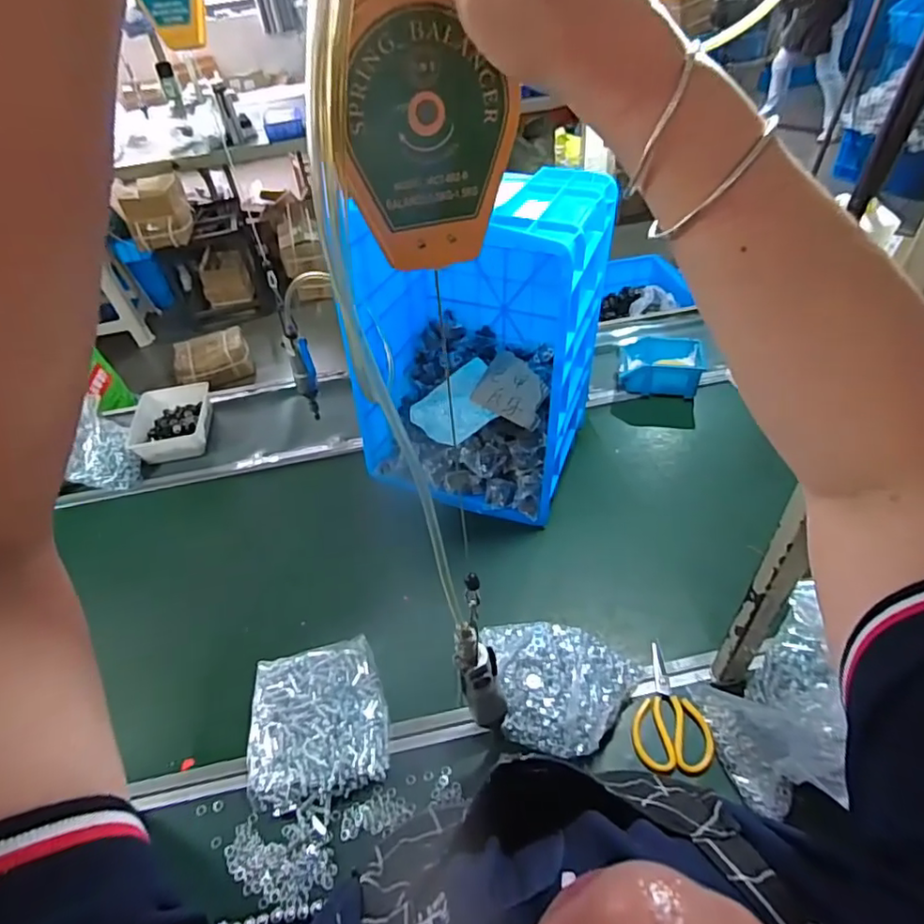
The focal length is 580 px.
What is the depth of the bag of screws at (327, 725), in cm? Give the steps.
Opposite edges: (319, 647), (319, 801)
Real size ≈ 22.6 cm
Apparent size = 801 - 647 = 154 px
Distance = focal length * real size / apparent size = 580 * 22.6 / 154 = 85.1 cm
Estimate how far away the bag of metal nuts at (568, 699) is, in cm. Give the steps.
Opposite edges: (497, 676), (635, 676)
Real size ≈ 19.9 cm
Apparent size = 635 - 497 = 138 px
Distance = focal length * real size / apparent size = 580 * 19.9 / 138 = 83.6 cm
